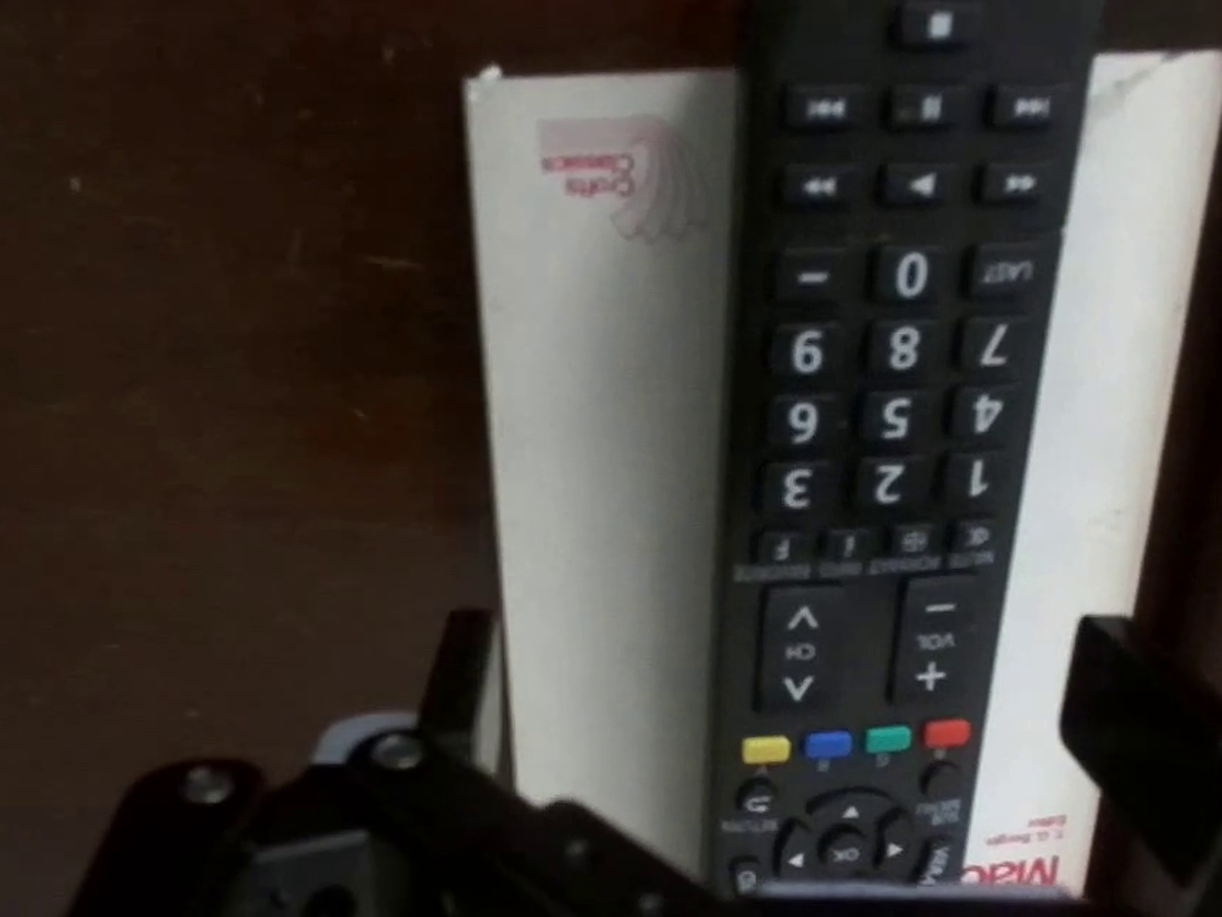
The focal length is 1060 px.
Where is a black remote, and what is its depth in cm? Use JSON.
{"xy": [913, 95], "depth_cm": 14.1}
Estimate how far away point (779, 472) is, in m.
0.159
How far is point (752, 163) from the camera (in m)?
0.143
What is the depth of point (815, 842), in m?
0.187
